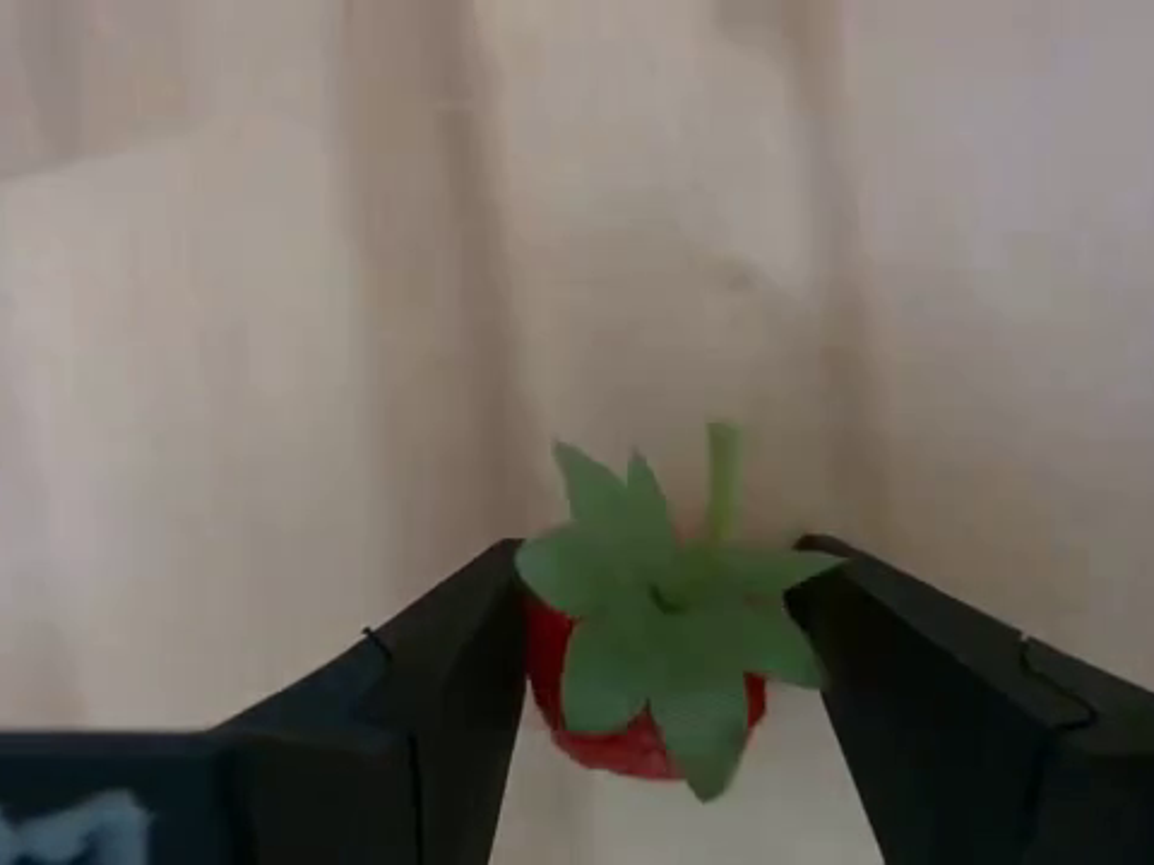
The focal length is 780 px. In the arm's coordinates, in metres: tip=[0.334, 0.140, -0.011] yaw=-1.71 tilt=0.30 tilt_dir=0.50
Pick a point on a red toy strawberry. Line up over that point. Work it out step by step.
Red toy strawberry: at (667, 635)
Spot straight below the gripper: (666, 568)
Gap right in the picture: about 0.001 m
Gap up in the picture: about -0.006 m
Picture right, in the arm's axes = (cos(yaw), sin(yaw)) = (cos(-1.71), sin(-1.71)) = (-0.139, -0.990)
Picture up, in the arm's axes = (-sin(yaw), cos(yaw)) = (0.990, -0.139)
Move = gap right * picture right + gap up * picture up = 0.001 * (-0.139, -0.990) + (-0.006) * (0.990, -0.139) = (-0.006, 0.000) m
New position = tip + move = (0.334, 0.140) + (-0.006, 0.000) = (0.328, 0.140) m
Length of the move = sqrt((-0.006)^2 + 0.000^2) = 0.006 m
Lined up to begin with (within 0.02 m)? 0.006 < 0.02, so yes
